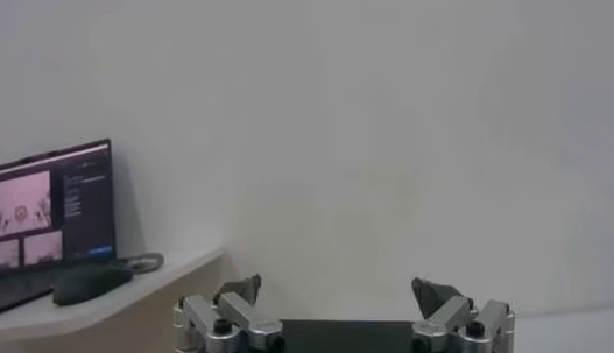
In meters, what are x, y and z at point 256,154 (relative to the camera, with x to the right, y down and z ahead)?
(-0.095, -0.042, 0.740)

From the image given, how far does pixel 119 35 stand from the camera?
31.96 inches

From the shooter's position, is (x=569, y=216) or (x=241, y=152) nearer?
(x=569, y=216)

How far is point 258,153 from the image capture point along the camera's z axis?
739 millimetres

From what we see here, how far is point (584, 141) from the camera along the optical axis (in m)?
0.590

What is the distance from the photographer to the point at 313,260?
718 mm

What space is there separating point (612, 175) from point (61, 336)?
3.787ft

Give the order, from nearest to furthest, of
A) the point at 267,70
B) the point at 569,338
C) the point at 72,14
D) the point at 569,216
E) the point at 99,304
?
the point at 99,304 < the point at 569,338 < the point at 569,216 < the point at 267,70 < the point at 72,14

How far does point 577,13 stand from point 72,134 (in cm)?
98.4

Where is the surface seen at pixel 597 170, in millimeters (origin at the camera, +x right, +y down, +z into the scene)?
(463, -9, 587)

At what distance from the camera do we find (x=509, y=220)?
24.57 inches

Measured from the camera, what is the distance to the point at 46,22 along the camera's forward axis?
86.1 cm

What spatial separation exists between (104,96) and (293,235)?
0.499m

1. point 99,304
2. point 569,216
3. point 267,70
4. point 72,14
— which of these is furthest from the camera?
point 72,14

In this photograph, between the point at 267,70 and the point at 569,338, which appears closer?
the point at 569,338

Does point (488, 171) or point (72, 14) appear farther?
point (72, 14)

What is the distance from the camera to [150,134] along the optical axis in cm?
80.1

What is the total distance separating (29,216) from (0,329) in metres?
0.443

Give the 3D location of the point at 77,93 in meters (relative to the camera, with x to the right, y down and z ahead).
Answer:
(-0.493, -0.177, 0.846)

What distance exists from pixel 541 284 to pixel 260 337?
0.628m

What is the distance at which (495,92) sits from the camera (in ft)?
2.045

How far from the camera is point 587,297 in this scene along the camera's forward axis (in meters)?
0.594

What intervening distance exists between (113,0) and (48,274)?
562mm
